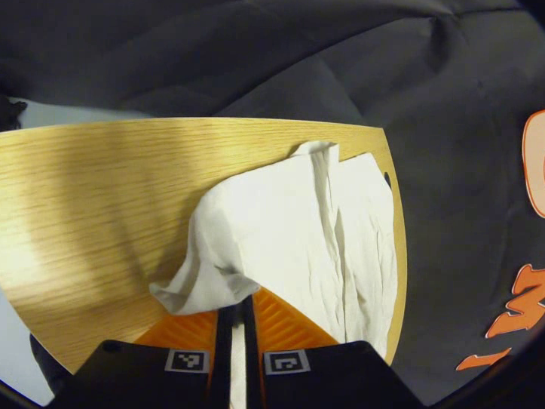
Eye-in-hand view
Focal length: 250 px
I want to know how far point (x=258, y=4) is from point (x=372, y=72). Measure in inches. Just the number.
14.6
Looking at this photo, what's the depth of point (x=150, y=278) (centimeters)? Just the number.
11.2
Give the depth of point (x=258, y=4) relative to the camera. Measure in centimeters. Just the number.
28.9
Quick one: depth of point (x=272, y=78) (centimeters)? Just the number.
55.9
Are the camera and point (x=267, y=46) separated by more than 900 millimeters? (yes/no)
No
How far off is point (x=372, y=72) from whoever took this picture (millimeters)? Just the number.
518
